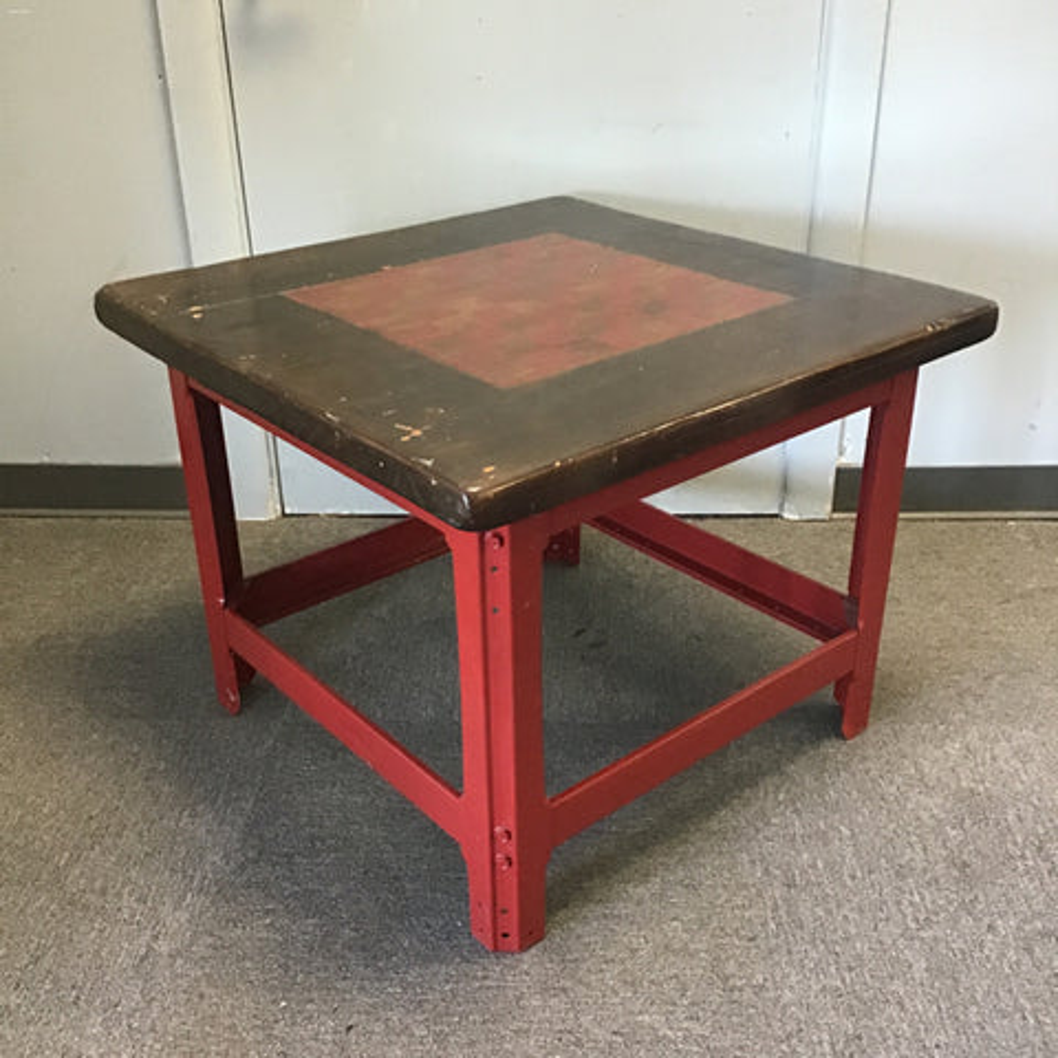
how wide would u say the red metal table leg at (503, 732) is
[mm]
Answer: 81 millimeters
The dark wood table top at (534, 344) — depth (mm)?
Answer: 2020 millimeters
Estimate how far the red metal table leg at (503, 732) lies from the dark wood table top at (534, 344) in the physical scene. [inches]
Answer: 16.8 inches
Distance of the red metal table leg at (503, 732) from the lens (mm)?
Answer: 1895 millimeters
